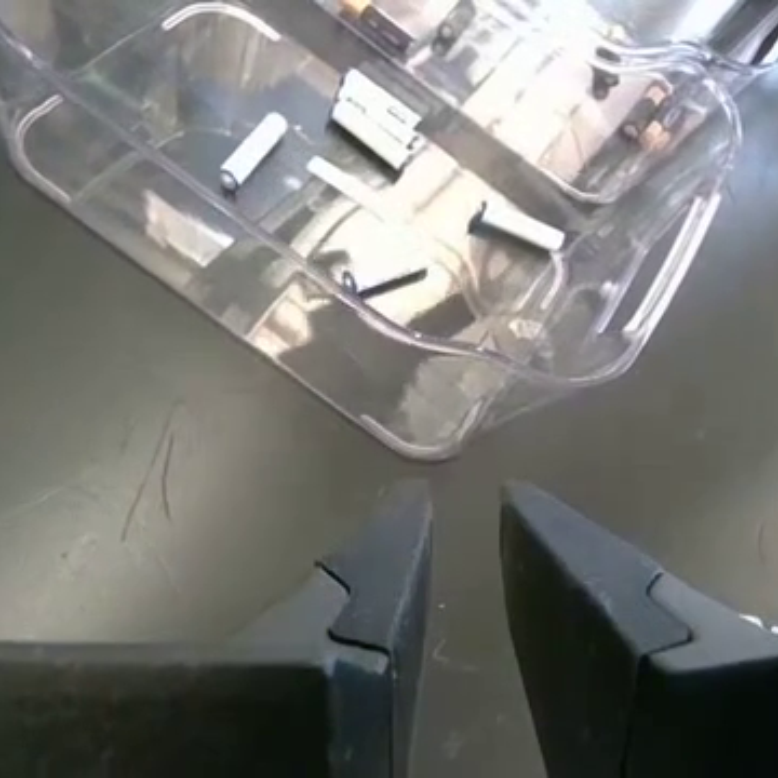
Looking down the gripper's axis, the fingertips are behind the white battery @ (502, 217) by 0.244 m.
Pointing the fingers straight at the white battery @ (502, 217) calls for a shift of 0.037 m to the right and 0.022 m up.
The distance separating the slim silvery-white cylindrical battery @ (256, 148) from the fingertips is 0.250 m.
